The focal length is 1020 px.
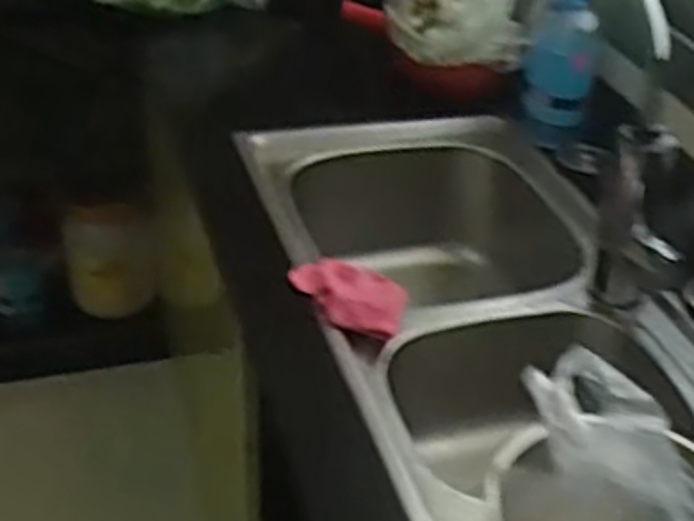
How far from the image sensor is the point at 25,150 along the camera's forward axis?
6.581 ft

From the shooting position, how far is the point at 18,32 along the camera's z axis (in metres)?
1.95

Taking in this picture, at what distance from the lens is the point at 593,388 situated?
0.74m

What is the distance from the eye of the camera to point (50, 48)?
6.484ft

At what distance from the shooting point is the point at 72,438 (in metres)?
2.26

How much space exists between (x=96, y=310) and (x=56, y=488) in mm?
429

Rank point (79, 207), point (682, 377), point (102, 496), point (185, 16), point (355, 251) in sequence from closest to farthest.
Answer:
point (682, 377) < point (355, 251) < point (185, 16) < point (79, 207) < point (102, 496)

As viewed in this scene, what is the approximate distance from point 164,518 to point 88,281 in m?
0.57

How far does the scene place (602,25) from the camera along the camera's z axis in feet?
4.34

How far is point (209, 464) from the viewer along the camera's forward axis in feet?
7.54

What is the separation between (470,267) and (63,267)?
38.75 inches

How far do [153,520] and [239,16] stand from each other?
3.855 feet

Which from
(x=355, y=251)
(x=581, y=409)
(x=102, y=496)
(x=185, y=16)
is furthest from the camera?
(x=102, y=496)

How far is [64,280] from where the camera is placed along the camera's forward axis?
2.12 metres

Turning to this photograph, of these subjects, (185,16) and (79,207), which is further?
(79,207)

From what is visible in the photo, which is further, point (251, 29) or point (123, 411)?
point (123, 411)

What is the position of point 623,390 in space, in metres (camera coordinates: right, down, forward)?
(0.206, 0.097, 0.740)

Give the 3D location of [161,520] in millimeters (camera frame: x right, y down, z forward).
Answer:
(-411, 582, 2322)

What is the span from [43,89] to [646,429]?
154.5 cm

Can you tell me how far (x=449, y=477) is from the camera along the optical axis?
109.4 centimetres

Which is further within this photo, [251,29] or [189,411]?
[189,411]

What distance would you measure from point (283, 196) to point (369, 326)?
30.6 cm

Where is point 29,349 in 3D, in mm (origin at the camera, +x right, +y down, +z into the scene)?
(-633, 182, 2146)
